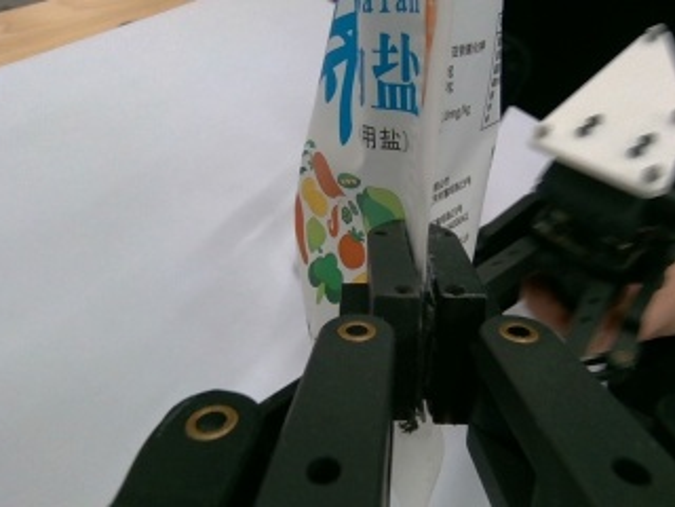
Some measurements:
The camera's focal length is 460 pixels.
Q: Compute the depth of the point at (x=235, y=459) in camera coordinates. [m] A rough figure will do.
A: I'd estimate 0.05 meters.
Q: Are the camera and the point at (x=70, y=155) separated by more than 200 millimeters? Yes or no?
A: Yes
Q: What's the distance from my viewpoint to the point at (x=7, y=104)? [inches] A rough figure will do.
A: It's roughly 13 inches from the lens.
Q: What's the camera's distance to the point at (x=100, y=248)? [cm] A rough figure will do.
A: Approximately 28 centimeters.
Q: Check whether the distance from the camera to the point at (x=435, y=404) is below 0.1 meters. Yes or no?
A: Yes
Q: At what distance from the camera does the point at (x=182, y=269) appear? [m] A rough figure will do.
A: Estimated at 0.29 meters.
